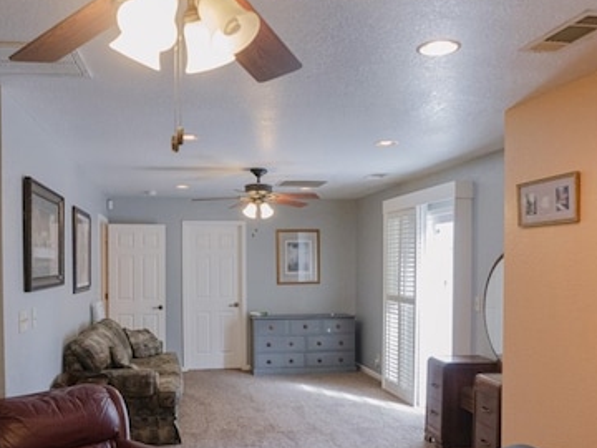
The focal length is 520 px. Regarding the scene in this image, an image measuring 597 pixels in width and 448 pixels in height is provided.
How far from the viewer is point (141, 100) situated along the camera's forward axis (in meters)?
2.77

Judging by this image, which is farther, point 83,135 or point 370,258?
point 370,258

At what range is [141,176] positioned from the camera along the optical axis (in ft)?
16.7

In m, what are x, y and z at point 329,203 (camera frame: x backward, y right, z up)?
(-7.38, 0.41, 0.27)

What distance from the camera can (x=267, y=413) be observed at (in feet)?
16.0

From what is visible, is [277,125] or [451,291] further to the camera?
[451,291]

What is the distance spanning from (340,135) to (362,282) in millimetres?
3791

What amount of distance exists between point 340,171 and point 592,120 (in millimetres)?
2698

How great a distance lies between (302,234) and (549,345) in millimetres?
4665

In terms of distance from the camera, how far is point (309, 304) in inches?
283

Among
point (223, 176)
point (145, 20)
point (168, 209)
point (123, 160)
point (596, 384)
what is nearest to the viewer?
point (145, 20)

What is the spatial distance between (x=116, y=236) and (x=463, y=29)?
17.8 ft

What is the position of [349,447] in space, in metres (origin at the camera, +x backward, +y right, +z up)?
(-4.04, 0.40, -1.79)

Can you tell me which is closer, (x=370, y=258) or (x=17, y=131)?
(x=17, y=131)

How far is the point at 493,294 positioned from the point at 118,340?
11.0 feet

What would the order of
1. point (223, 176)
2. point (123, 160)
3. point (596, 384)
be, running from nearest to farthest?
point (596, 384), point (123, 160), point (223, 176)

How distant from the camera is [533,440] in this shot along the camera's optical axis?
9.31ft

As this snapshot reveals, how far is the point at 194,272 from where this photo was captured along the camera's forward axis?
684 centimetres

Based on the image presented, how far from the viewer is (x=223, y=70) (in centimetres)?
240

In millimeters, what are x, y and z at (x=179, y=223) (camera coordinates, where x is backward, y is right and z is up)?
(-6842, -1593, 0)

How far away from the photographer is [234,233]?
703 centimetres

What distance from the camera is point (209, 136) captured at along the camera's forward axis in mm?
3556

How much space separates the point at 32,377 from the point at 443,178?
390cm
